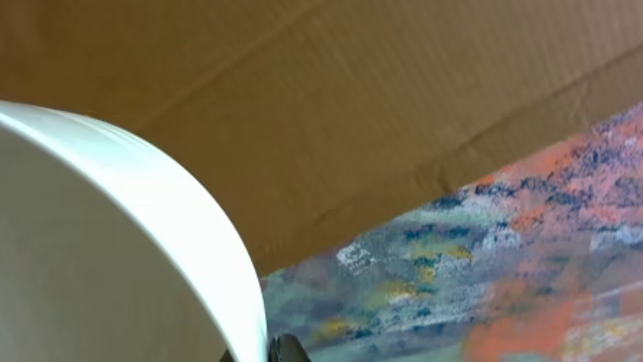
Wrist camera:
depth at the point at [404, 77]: 350 millimetres
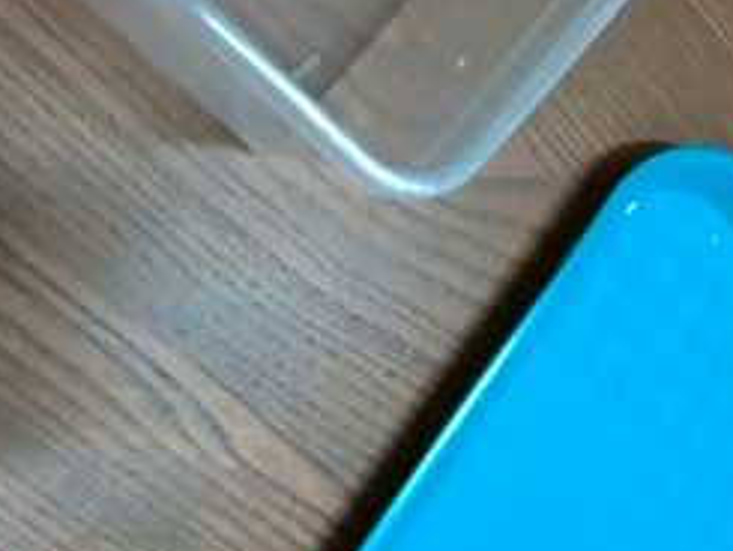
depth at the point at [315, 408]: 298 millimetres
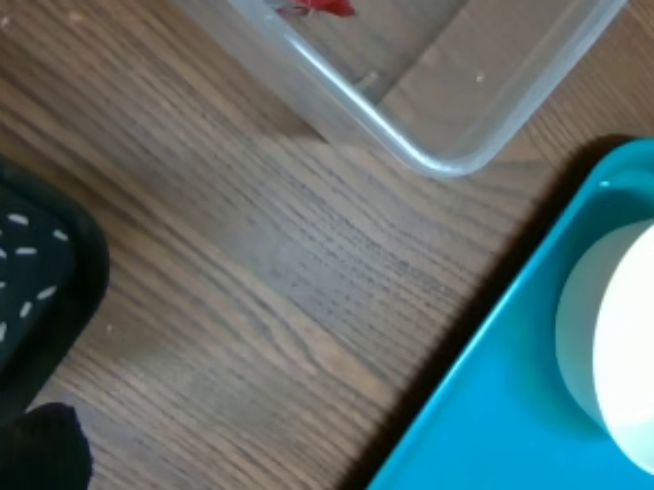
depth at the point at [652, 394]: 327 millimetres
